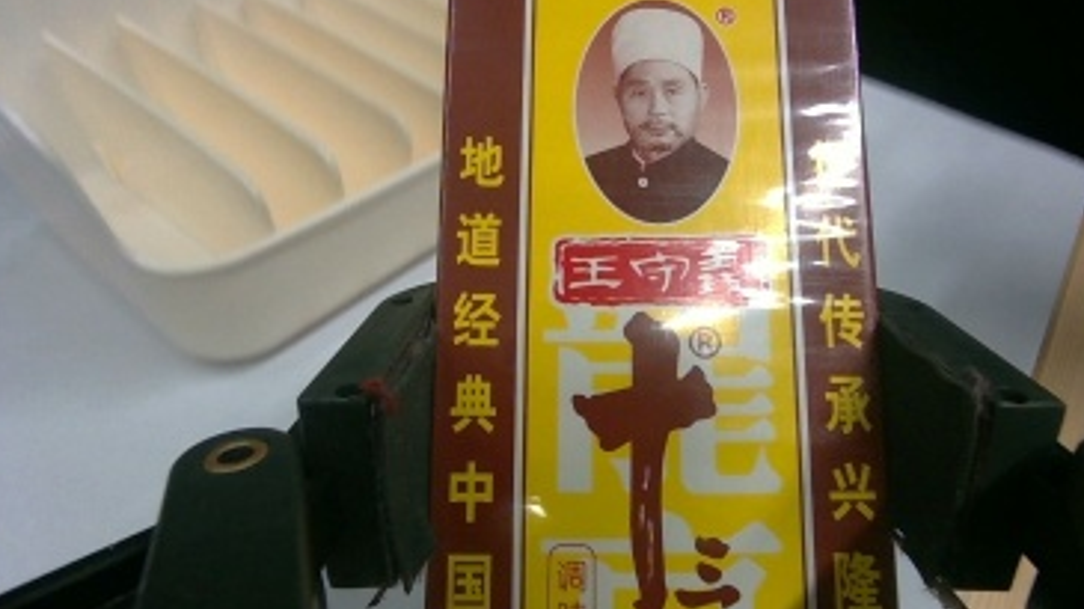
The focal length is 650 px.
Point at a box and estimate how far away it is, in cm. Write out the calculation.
Pixel: (660, 479)
Opposite edges: (438, 308), (874, 308)
Apparent size = 874 - 438 = 436 px
Physical size ≈ 5.2 cm
Distance = focal length * physical size / apparent size = 650 * 5.2 / 436 = 7.8 cm
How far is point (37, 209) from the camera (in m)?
0.25
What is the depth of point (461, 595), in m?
0.07
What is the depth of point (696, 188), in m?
0.08
